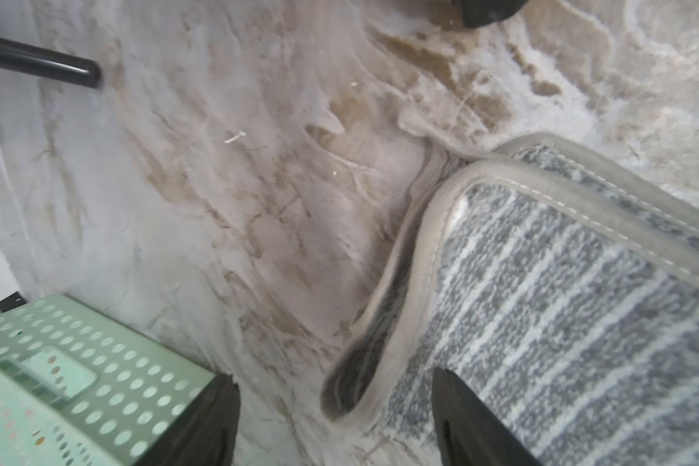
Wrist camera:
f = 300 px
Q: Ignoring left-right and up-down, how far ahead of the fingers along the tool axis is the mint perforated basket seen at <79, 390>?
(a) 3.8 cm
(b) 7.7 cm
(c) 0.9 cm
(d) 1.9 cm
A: b
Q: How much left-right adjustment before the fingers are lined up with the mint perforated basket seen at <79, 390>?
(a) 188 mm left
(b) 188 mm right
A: a
